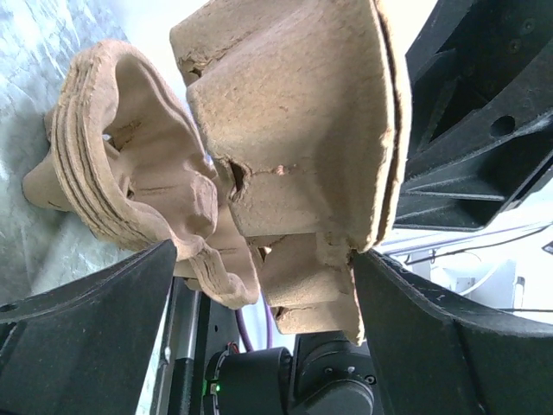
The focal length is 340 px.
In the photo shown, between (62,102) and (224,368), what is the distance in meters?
0.217

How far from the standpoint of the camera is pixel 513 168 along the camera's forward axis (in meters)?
0.147

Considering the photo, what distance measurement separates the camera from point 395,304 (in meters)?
0.096

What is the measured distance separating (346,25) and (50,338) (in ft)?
0.301

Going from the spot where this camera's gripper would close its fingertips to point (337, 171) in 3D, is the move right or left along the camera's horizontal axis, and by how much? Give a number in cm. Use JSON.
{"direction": "right", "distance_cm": 2.4}

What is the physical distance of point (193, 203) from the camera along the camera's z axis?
209mm

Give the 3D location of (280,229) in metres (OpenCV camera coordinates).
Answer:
(0.002, 0.007, 0.120)

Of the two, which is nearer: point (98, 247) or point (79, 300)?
point (79, 300)

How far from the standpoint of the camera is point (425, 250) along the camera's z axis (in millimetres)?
598

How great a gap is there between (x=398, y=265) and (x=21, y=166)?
174 mm

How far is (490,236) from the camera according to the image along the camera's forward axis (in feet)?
1.898

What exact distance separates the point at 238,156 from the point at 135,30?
28.6cm

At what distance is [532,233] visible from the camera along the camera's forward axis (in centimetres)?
54.4

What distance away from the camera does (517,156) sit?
144 millimetres

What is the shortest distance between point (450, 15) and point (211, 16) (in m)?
0.106

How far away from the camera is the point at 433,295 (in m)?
0.088

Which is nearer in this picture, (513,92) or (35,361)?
(35,361)

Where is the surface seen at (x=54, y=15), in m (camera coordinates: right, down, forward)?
(-0.136, -0.120, 0.206)

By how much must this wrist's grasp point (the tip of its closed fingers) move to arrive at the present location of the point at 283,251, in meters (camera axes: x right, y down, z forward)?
(0.010, 0.004, 0.029)

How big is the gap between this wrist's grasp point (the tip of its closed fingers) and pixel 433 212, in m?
0.090

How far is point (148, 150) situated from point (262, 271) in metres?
0.109

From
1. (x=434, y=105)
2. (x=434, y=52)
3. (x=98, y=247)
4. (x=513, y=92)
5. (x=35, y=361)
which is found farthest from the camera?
(x=98, y=247)

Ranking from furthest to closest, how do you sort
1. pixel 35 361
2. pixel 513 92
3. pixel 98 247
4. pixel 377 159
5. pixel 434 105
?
1. pixel 98 247
2. pixel 434 105
3. pixel 513 92
4. pixel 377 159
5. pixel 35 361

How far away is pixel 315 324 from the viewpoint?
192 mm

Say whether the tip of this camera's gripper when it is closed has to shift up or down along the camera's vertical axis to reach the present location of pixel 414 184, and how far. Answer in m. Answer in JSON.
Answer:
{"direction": "up", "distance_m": 0.028}

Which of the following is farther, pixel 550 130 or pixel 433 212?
pixel 433 212

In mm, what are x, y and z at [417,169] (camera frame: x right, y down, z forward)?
(60, -17, 141)
